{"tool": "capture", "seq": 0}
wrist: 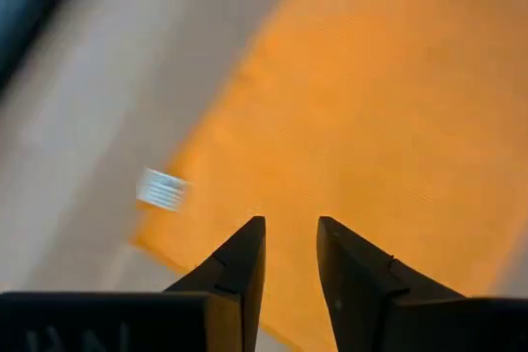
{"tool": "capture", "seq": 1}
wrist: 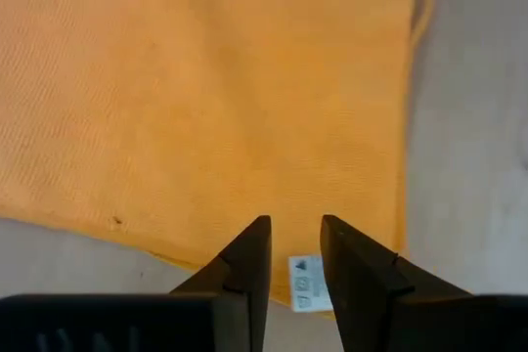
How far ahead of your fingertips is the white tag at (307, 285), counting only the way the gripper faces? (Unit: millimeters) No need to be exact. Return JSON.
{"result_mm": 24}
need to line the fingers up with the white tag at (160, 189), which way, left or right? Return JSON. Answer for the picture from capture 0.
{"result": "left"}
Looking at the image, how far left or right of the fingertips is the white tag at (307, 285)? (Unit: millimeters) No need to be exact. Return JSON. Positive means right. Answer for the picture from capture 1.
{"right_mm": 10}
